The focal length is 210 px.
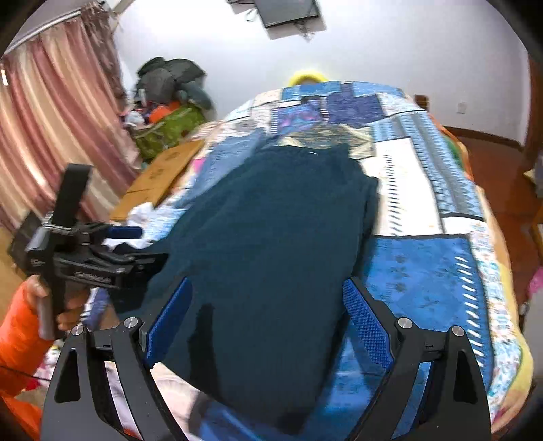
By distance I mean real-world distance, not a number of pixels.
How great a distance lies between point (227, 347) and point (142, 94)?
6.913ft

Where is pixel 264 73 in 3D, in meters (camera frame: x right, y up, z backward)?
(-0.007, 1.174, -1.317)

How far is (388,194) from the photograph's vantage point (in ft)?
0.904

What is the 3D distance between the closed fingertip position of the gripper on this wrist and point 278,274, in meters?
0.017

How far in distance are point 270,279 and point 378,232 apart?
17.0 cm

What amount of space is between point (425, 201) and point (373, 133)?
30.0cm

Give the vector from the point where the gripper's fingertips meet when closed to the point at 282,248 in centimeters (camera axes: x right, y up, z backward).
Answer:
(1.2, 1.9, -2.9)

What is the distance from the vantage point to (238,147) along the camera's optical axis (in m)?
0.579

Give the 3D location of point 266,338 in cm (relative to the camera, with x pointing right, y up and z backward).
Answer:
(0.1, -7.0, -11.5)

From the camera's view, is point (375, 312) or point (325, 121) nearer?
point (375, 312)

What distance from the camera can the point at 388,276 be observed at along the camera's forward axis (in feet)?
0.610

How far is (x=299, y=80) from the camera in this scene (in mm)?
1278

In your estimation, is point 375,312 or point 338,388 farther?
point 338,388

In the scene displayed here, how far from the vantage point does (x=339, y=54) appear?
40.58 inches

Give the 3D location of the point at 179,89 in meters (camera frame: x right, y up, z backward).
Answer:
(-0.710, 1.118, -1.352)

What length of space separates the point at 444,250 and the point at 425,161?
0.710 feet

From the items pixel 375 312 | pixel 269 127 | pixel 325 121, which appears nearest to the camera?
pixel 375 312

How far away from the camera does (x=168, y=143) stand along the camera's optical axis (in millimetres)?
1558

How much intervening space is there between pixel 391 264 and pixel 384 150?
0.973 feet

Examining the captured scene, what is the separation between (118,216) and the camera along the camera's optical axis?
72.9 centimetres

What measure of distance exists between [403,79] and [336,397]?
5.670 ft

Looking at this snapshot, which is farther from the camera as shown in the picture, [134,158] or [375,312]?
[134,158]

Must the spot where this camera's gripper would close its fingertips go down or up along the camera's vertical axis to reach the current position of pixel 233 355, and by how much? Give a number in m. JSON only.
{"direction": "down", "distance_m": 0.045}

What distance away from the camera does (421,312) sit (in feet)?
0.454

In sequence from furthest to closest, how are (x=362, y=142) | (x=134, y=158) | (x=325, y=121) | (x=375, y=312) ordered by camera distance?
(x=134, y=158)
(x=325, y=121)
(x=362, y=142)
(x=375, y=312)

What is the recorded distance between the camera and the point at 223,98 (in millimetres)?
1581

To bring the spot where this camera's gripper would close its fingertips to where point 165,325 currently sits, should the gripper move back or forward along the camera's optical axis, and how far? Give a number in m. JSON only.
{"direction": "back", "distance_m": 0.055}
